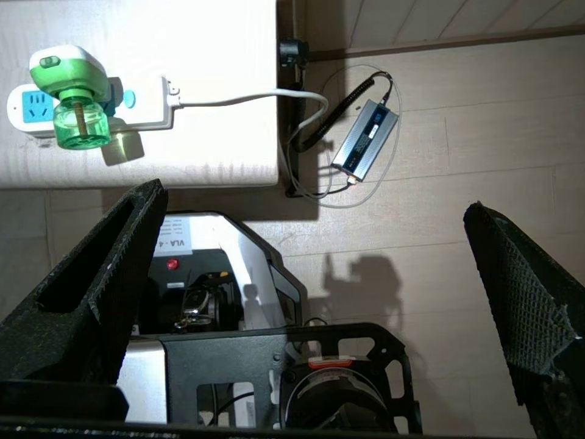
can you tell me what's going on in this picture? a gripper's two dark jaws frame a view down at a pale tabletop with a power strip and a green plug-in device, with a silver box on cables and some black and white robot-like equipment below.
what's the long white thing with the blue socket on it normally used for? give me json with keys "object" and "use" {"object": "power strip", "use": "plugging in and powering several electrical devices"}
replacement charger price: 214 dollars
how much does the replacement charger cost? the replacement charger costs 214 dollars.
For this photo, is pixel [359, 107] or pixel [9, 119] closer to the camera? pixel [9, 119]
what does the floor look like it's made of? light wood or wood-look planks
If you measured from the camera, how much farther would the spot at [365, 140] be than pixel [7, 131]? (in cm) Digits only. 67
